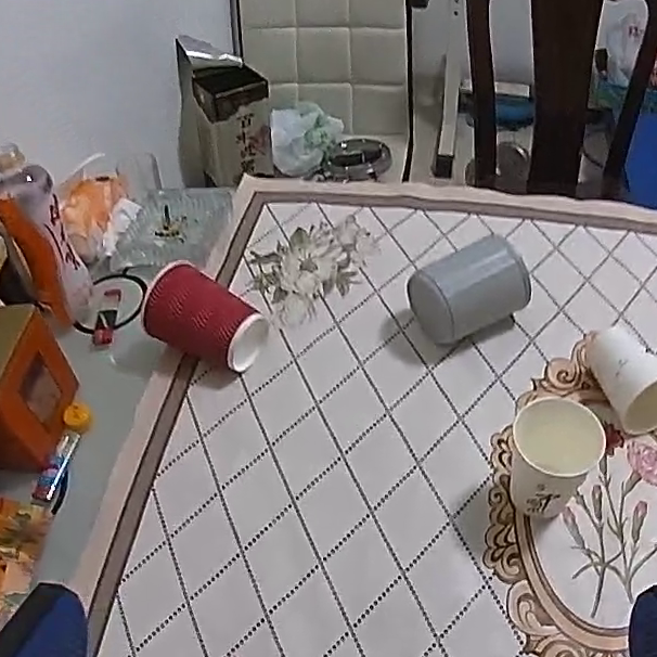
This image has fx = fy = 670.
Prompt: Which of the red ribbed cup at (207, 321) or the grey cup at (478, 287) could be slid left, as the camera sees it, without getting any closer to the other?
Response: the red ribbed cup

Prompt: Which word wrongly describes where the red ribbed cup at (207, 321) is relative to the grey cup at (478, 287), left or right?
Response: right

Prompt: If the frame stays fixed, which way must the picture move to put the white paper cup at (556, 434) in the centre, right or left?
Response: left

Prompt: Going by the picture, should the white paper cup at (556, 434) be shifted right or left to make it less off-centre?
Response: left

